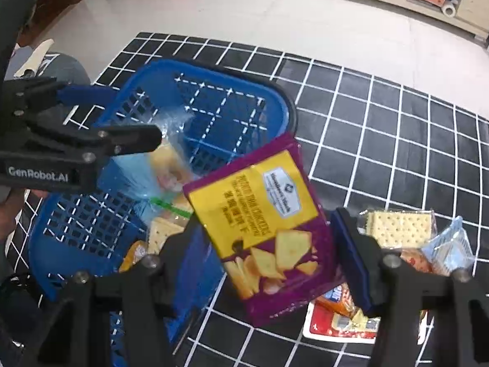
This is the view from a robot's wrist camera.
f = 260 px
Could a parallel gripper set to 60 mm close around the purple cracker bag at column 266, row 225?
yes
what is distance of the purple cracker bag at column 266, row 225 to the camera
Maybe 100 mm.
